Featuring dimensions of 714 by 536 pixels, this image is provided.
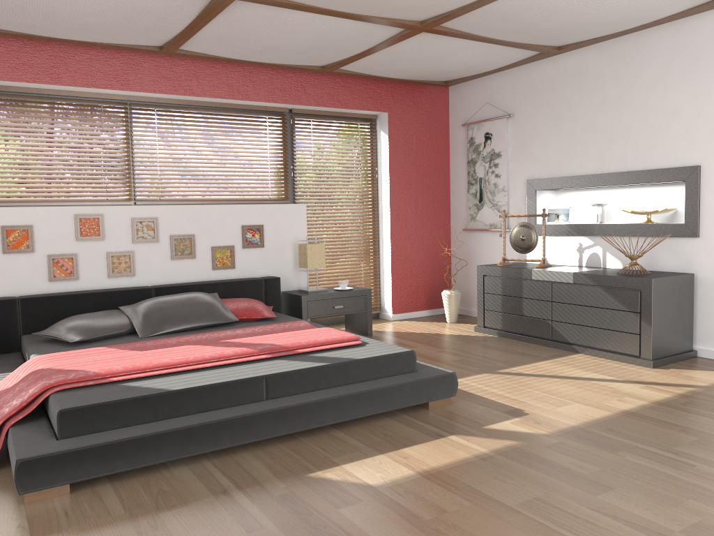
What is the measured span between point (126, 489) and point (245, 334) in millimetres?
1550

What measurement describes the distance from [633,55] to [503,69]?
1.16 metres

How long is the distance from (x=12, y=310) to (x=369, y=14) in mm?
3141

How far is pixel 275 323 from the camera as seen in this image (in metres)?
4.51

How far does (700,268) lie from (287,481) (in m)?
3.45

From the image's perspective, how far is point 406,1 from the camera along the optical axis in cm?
365

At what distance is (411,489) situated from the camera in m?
2.42

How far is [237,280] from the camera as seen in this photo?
516 cm

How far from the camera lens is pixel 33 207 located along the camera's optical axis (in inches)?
176

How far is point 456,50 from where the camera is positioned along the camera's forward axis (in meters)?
4.84

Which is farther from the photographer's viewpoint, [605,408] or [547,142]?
[547,142]

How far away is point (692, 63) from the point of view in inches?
173

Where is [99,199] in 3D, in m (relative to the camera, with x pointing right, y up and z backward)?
(-2.07, 0.55, -4.97)

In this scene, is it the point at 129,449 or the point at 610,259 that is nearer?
the point at 129,449

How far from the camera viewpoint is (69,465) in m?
2.42

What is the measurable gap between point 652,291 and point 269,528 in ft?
10.3

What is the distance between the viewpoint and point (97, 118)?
4.98m

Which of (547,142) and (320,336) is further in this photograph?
(547,142)

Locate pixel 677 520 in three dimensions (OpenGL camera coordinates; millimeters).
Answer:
(1103, -868, -2128)

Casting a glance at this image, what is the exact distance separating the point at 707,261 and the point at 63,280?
467cm

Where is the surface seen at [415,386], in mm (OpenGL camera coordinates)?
(312, -634, -3315)

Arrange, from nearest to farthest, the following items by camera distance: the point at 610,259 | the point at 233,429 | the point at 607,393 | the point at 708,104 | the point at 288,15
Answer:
the point at 233,429 < the point at 607,393 < the point at 288,15 < the point at 708,104 < the point at 610,259

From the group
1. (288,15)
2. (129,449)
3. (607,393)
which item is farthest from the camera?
(288,15)
